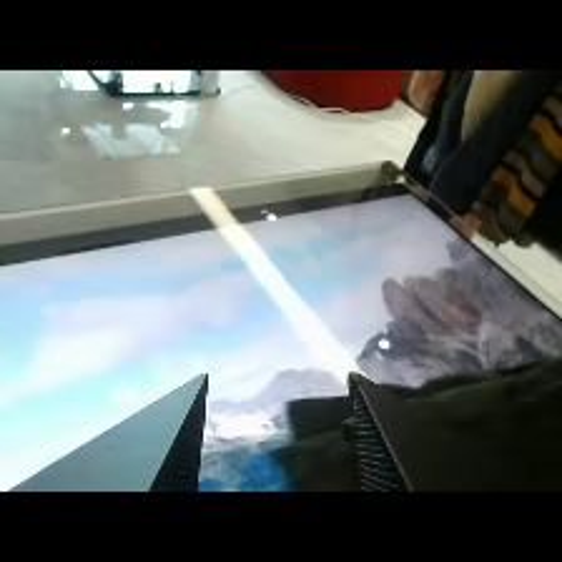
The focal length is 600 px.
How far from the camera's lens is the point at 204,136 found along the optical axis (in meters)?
1.278

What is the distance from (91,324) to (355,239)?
50.6 cm

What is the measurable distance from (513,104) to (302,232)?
42.9 cm

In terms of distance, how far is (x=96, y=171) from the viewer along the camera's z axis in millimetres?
1096

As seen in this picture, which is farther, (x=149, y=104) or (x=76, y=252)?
(x=149, y=104)

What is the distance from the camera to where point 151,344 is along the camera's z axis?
810 millimetres

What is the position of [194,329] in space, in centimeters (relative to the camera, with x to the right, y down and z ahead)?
(-9.5, 5.5, 84.9)

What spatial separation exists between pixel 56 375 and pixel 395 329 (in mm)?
491

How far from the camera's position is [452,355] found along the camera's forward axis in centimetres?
89.9

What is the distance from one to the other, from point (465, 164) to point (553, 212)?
0.184 m

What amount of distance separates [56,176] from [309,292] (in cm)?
49.4

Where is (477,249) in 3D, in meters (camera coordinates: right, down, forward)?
(0.405, -0.077, 1.131)

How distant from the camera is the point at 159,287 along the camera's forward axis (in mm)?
900

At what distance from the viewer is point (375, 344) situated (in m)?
0.887

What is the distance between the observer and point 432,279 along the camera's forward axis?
3.391ft

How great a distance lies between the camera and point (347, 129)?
4.753 ft

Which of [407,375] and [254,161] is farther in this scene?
[254,161]

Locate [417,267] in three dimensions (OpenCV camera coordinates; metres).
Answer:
(0.274, -0.042, 1.062)

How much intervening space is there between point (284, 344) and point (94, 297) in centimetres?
27.9

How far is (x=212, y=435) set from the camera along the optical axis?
70.9cm
